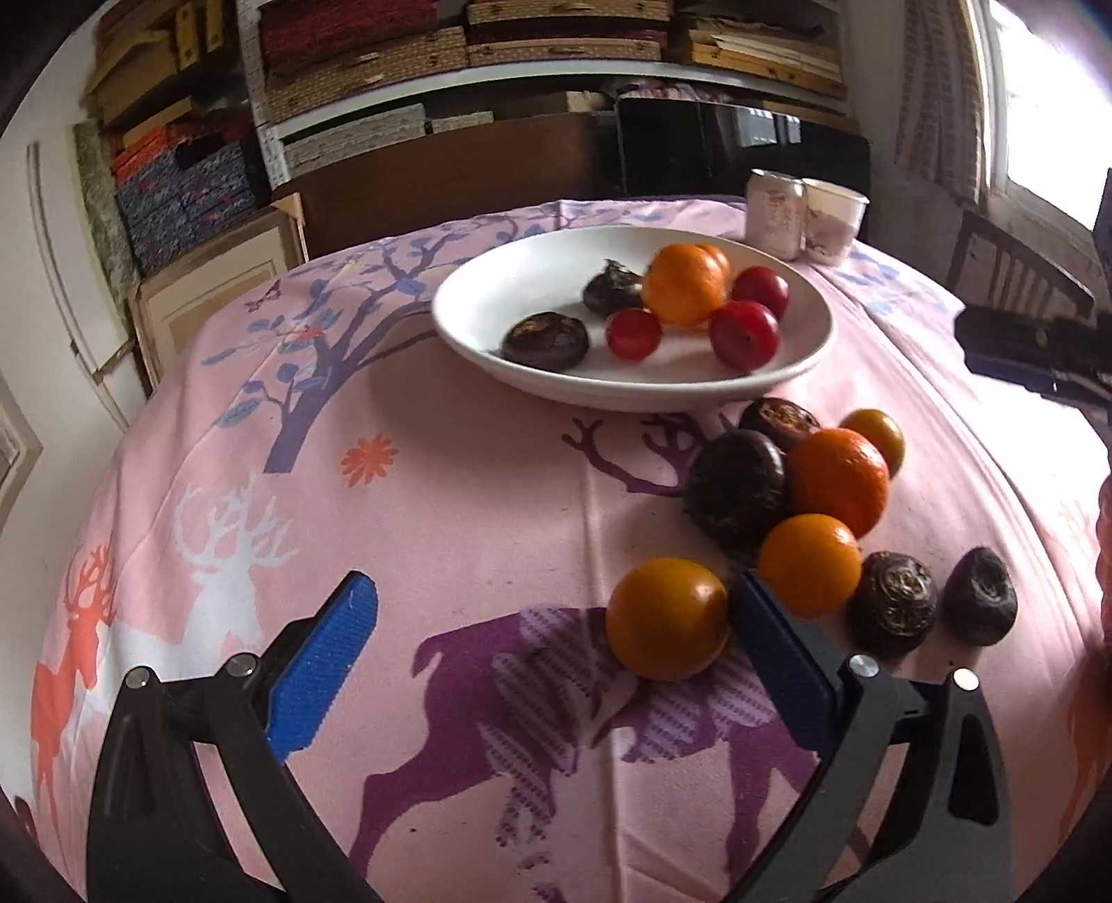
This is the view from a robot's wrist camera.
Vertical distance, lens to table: 5.5 inches
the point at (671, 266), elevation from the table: 2.3 inches
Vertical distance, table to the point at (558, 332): 1.1 inches
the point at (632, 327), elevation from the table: 1.1 inches
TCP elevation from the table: 0.8 inches
